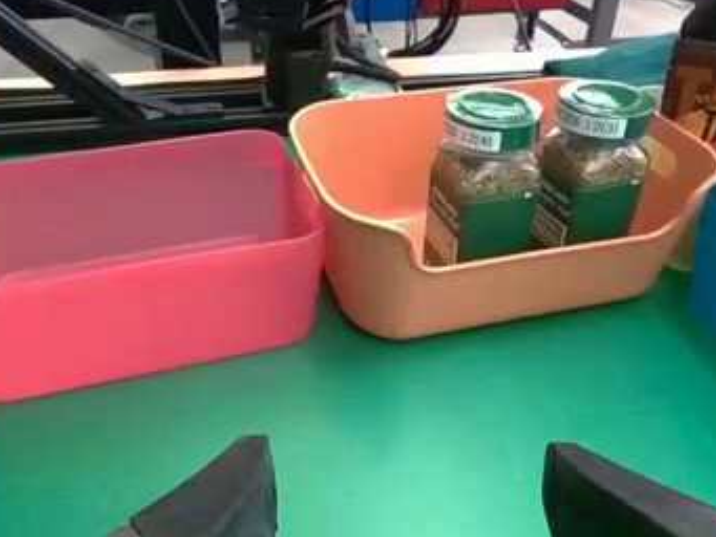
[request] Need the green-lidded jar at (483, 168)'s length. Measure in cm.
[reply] About 7.9 cm
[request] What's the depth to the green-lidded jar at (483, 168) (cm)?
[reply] About 30.8 cm
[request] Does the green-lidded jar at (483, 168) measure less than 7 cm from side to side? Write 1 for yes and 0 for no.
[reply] 1
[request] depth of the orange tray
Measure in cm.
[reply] About 40.5 cm
